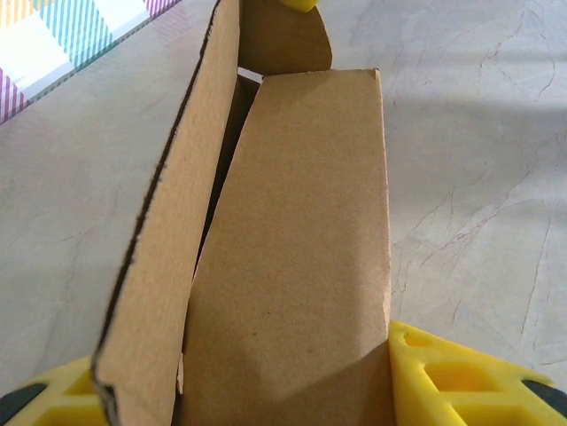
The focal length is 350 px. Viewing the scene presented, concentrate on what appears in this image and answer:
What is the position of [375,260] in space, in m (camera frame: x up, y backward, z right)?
(-0.011, -0.085, 0.024)

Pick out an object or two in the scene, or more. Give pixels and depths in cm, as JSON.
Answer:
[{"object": "paper box", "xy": [292, 266], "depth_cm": 8.6}]

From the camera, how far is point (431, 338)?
7.7 centimetres

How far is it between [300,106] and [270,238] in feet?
0.193

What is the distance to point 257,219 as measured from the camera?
0.096 meters

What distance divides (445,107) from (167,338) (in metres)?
0.362

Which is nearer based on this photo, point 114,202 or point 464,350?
point 464,350

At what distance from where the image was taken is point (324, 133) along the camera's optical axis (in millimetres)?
116

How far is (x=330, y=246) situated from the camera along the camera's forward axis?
0.089 meters

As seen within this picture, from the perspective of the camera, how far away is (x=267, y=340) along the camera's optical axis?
76 millimetres

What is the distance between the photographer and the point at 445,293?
0.235 metres

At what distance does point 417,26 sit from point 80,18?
49.8 cm

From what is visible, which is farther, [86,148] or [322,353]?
[86,148]

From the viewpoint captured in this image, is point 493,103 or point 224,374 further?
point 493,103

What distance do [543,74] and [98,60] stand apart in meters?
0.592

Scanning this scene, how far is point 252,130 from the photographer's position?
121 mm

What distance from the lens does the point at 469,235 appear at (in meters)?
0.258

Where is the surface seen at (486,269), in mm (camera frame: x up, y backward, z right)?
(-38, -240, 145)
